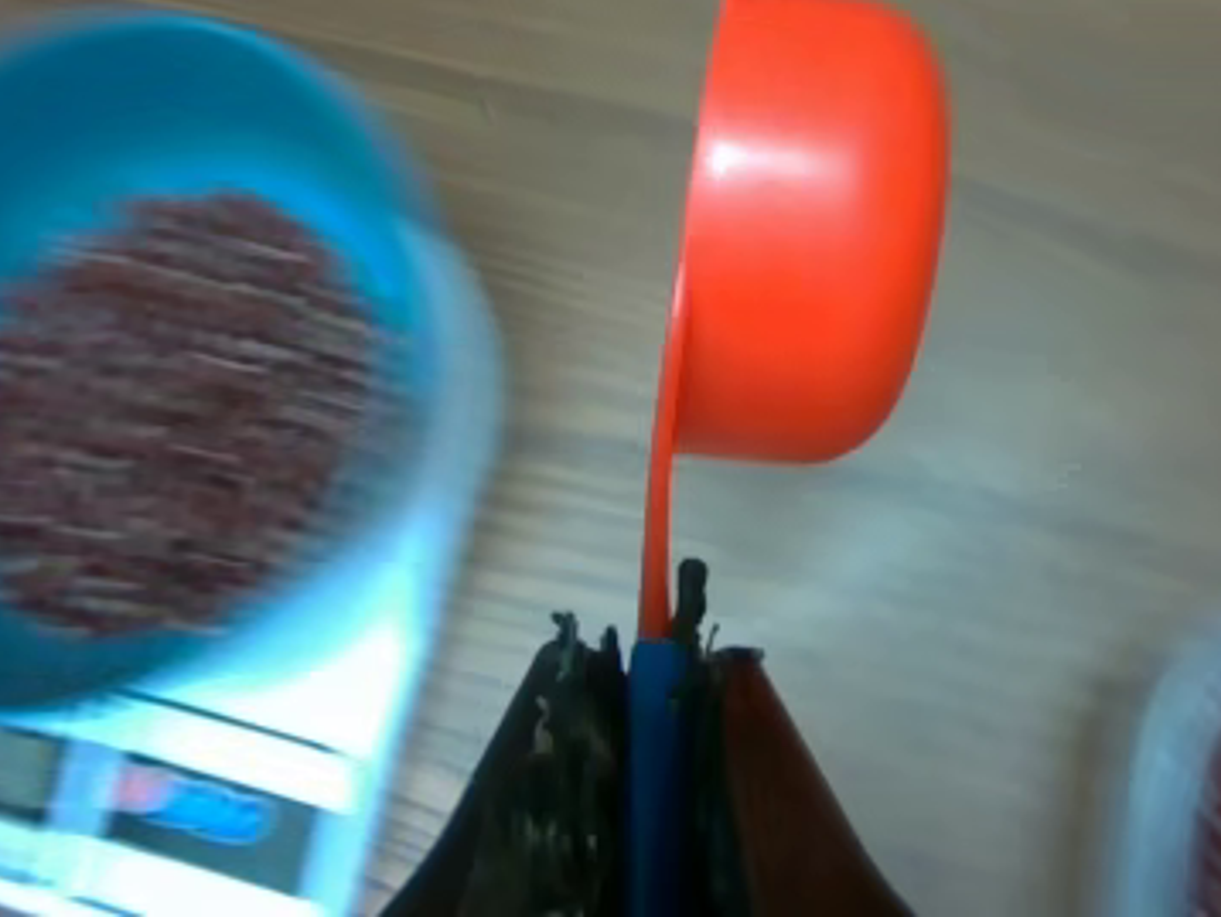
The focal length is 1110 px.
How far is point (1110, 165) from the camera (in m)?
0.36
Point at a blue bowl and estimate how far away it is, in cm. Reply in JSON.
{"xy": [104, 110], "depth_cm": 30.1}
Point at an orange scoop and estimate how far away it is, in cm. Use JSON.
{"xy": [816, 185], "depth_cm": 12.8}
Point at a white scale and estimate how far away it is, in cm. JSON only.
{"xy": [189, 795], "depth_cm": 29.8}
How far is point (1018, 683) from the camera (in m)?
0.31
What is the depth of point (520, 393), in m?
0.35
